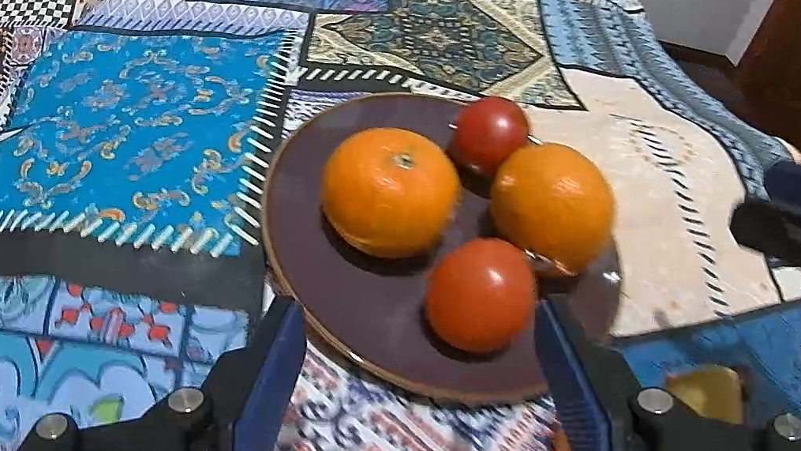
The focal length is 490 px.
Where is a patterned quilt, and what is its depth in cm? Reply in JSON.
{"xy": [59, 173], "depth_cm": 21.7}
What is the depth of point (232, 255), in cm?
21.6
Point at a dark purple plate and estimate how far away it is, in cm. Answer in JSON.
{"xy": [362, 305], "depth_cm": 21.0}
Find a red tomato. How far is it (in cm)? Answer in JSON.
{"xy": [480, 294], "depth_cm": 18.8}
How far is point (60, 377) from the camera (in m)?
0.145
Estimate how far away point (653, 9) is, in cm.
174.7
